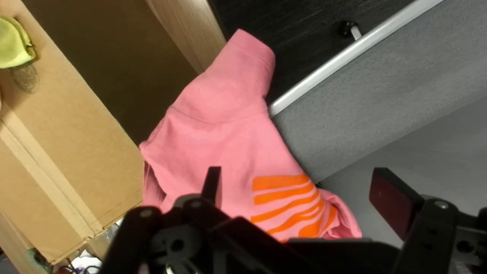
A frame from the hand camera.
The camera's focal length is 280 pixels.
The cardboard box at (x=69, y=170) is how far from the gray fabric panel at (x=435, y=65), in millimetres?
453
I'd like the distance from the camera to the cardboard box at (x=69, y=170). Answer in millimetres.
411
